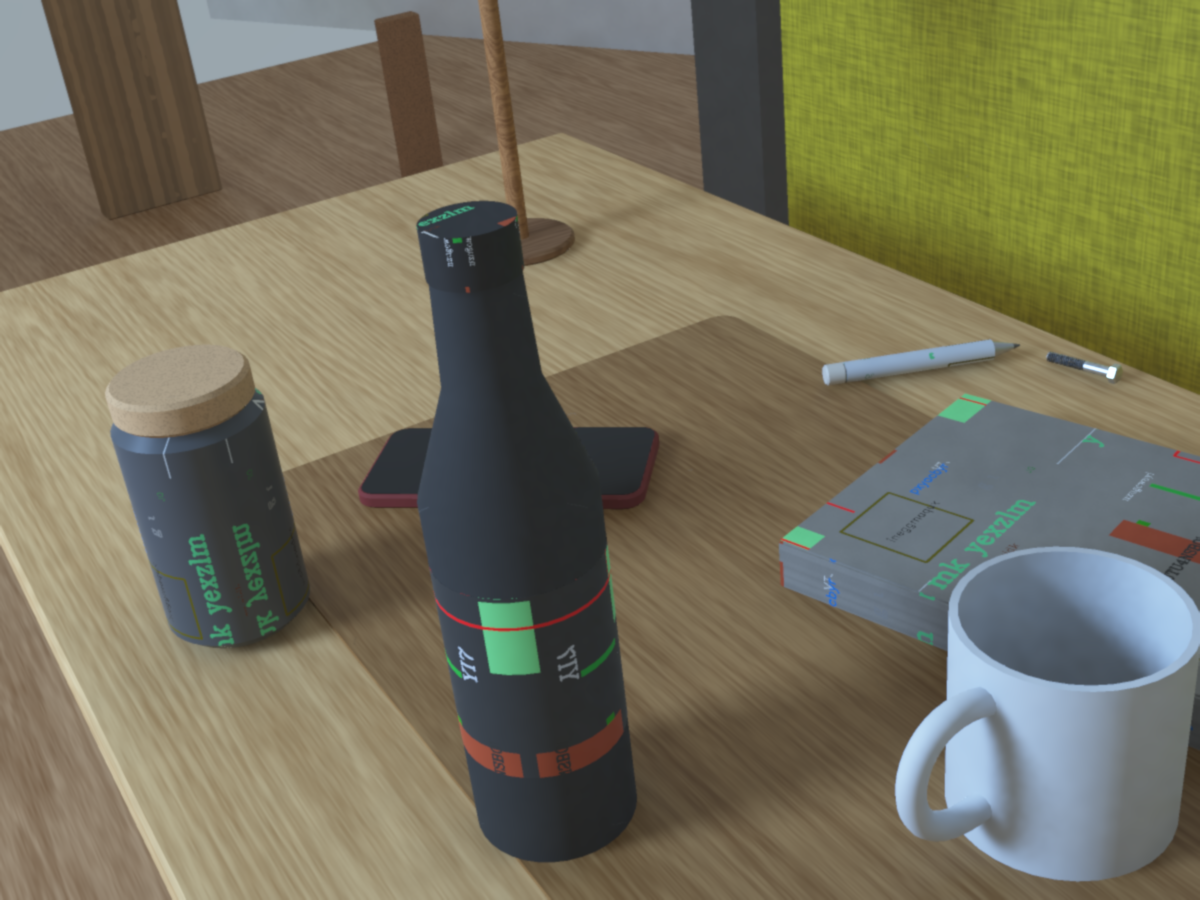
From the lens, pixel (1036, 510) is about 0.635 m away.
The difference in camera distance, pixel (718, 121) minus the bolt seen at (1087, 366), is 2.178 m.
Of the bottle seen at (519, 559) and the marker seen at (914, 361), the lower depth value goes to the bottle.
